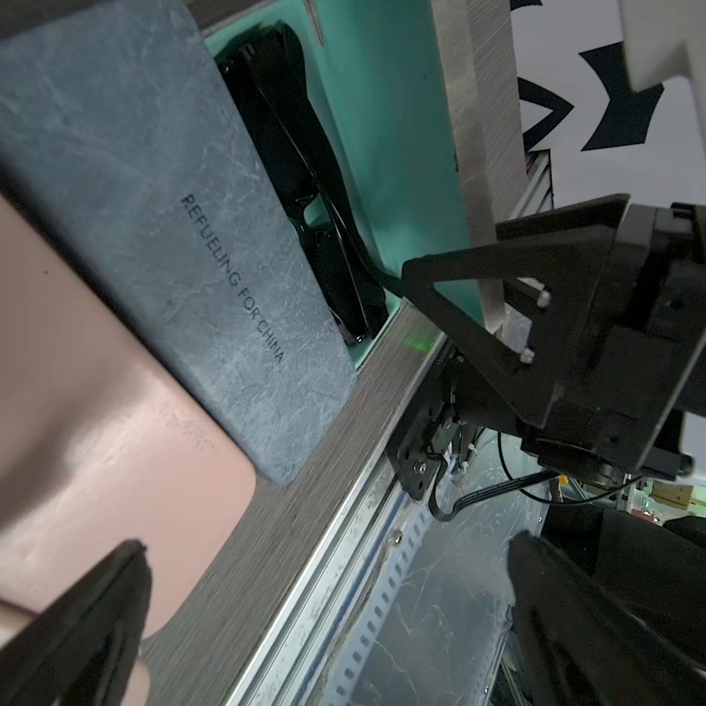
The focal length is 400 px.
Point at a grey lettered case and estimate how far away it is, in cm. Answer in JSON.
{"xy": [96, 106], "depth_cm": 9.9}
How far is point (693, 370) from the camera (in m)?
0.123
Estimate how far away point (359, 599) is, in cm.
28.3
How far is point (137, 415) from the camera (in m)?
0.120
